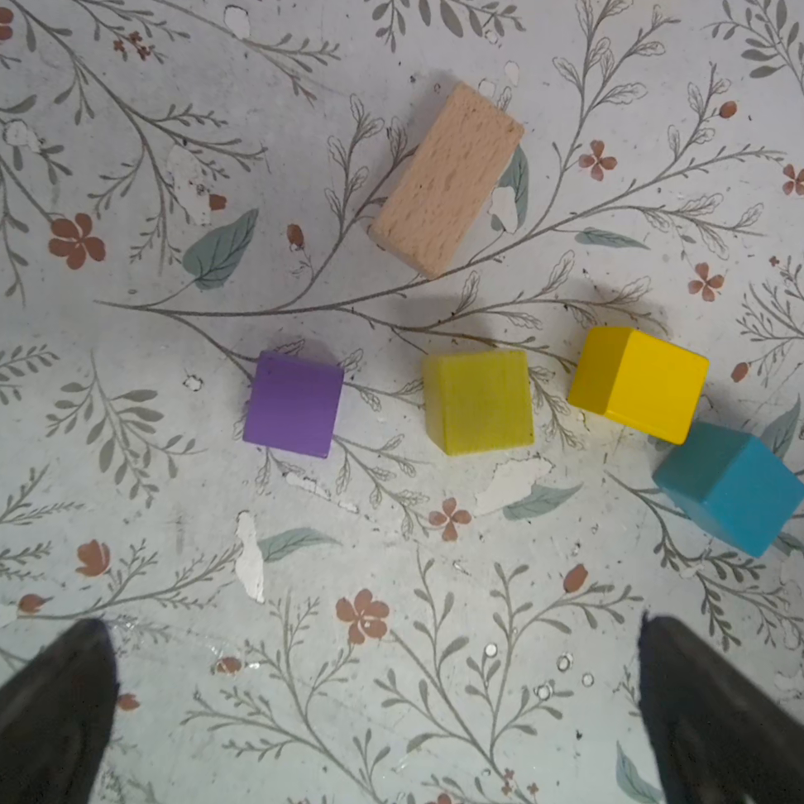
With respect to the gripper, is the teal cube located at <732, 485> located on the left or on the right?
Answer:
Right.
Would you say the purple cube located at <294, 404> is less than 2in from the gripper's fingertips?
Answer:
No.
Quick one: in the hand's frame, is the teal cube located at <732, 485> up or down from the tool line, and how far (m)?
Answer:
Down 0.042m.
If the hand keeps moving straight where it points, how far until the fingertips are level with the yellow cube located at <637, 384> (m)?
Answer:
0.098m.
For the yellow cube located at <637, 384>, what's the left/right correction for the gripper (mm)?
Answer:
Right 87mm.
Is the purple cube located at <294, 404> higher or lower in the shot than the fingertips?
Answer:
Higher.
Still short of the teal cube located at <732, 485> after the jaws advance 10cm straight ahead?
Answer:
No.
